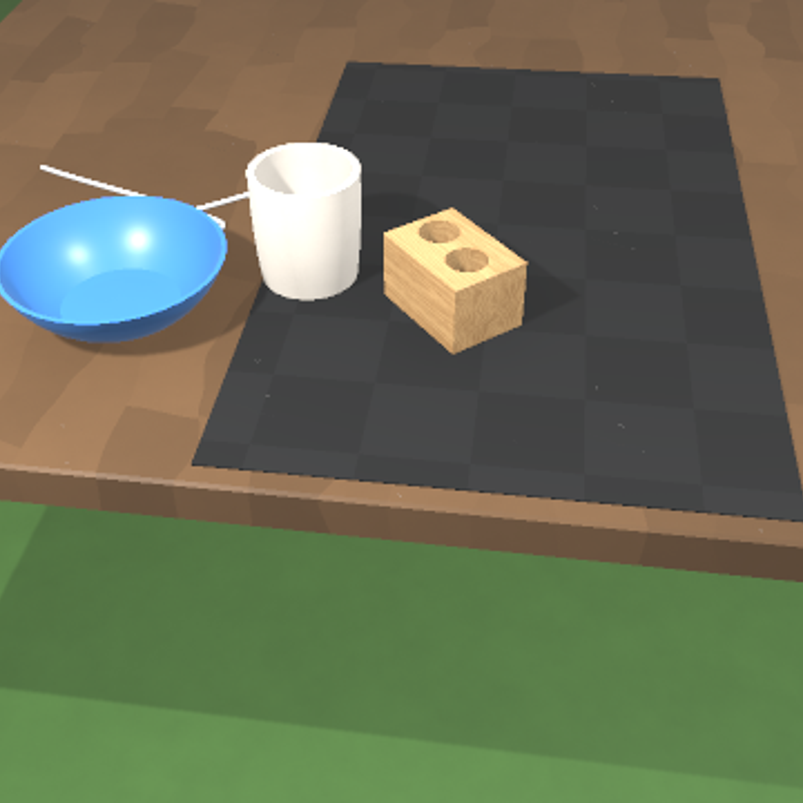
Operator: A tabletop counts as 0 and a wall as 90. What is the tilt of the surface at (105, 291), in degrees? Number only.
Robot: 0
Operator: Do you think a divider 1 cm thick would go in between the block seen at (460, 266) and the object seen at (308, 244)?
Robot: Yes.
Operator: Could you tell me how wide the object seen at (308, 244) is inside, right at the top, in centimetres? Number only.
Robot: 6
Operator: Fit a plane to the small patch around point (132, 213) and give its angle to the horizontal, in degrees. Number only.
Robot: 62
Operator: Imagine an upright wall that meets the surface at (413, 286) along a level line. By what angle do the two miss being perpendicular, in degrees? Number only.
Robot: 90
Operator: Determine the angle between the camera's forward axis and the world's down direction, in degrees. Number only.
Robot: 49
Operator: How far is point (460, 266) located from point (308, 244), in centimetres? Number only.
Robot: 9
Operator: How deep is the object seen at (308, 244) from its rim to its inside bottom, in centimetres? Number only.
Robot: 7
